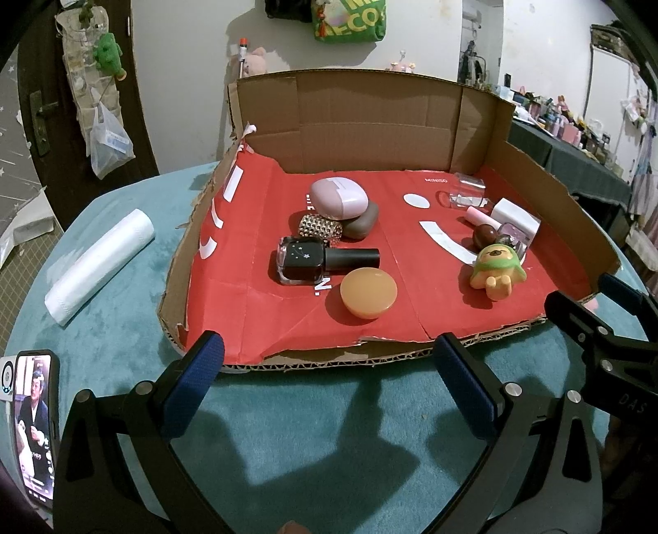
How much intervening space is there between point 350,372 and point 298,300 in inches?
2.45

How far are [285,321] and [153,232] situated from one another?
0.609 ft

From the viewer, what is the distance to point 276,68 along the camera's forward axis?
37.19 inches

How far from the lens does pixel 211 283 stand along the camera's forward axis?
0.155m

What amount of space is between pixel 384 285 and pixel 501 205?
0.626 feet

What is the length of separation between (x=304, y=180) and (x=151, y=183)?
276 millimetres

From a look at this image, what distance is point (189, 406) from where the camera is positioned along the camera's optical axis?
0.070 metres

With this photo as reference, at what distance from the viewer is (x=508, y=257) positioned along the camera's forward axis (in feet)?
0.516

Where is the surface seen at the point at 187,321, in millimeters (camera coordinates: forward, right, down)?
(105, -66, 28)

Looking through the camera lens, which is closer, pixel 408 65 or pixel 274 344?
pixel 274 344

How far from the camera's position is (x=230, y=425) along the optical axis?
11.6 centimetres

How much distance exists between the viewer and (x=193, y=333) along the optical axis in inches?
4.80

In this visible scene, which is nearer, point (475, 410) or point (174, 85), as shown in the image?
point (475, 410)

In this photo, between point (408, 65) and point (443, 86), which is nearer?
point (443, 86)

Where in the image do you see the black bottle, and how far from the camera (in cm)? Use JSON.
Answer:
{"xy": [321, 261], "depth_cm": 17.8}

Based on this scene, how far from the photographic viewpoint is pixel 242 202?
0.727 ft

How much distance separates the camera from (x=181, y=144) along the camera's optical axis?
3.825 feet

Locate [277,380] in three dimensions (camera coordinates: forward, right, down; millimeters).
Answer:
(138, -29, 71)
